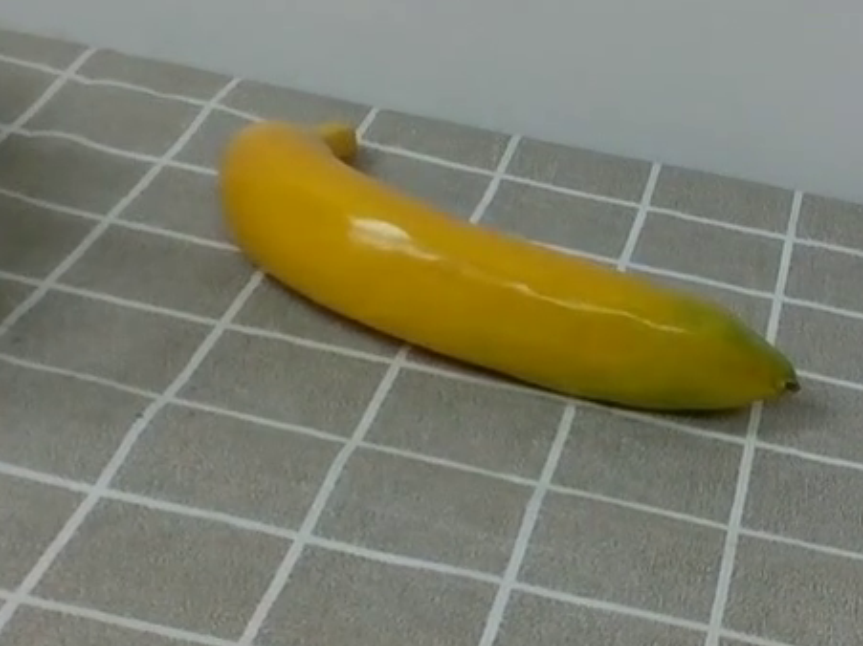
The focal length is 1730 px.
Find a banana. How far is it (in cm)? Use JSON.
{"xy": [483, 297], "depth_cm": 46.5}
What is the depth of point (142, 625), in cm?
37.8
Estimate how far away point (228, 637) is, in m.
0.379
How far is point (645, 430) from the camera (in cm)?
46.8
